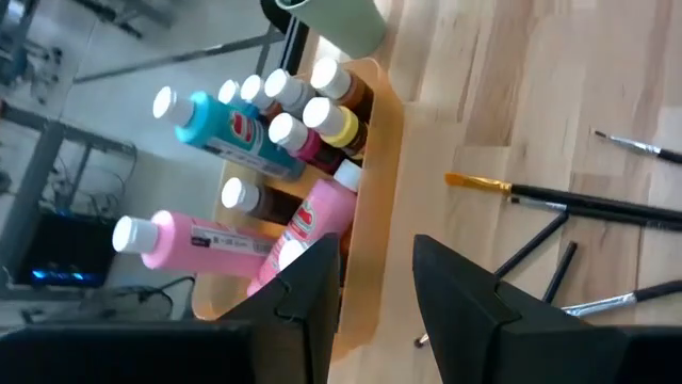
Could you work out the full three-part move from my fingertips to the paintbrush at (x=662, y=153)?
To get to the paintbrush at (x=662, y=153): 7.7 inches right, 0.2 inches up and 4.7 inches forward.
